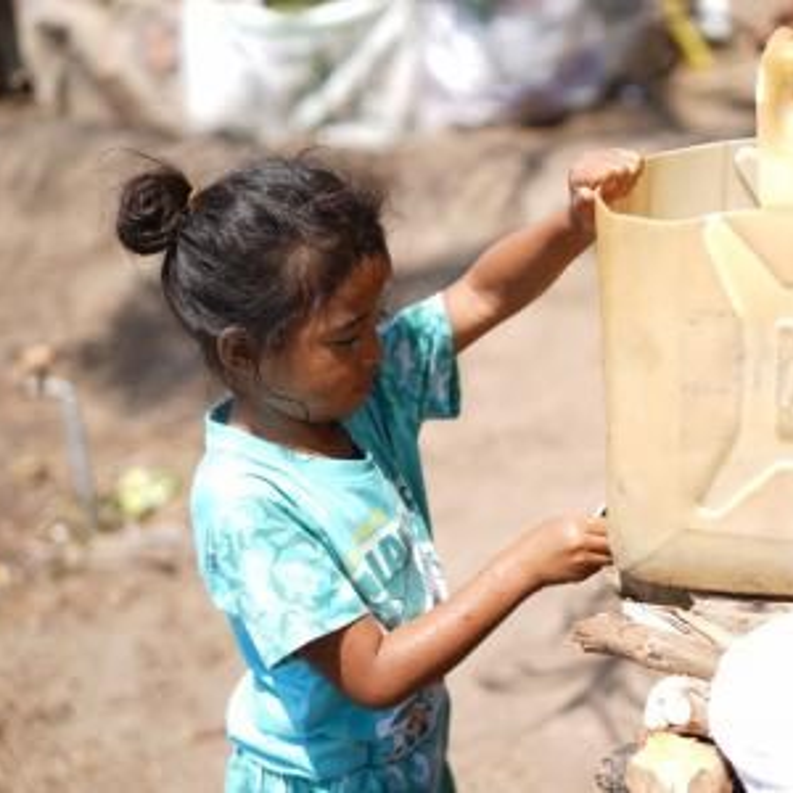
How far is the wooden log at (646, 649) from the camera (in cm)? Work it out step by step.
Endpoints: (575, 625), (716, 663)
True span ≈ 15.1 cm
Span in the image = √((716 - 575)² + (663 - 625)²) = 146 px
Focal length ≈ 1730 px
Depth = focal length × true span / span in the image = 1730 × 15.1 / 146 = 178.9 cm
